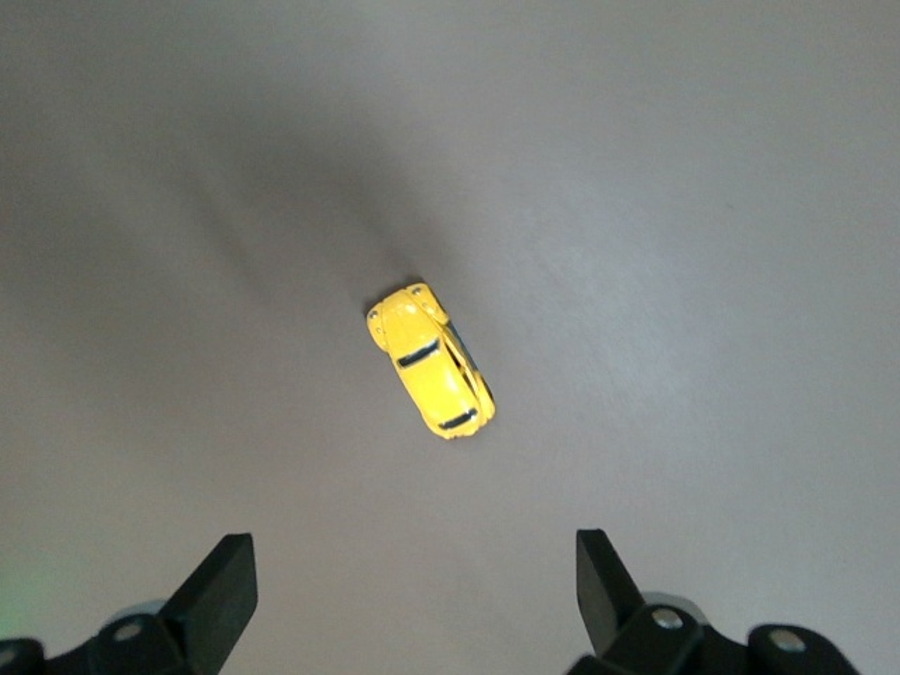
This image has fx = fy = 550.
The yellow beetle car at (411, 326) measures 4.3 cm across.
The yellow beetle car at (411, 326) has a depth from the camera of 32.5 cm.
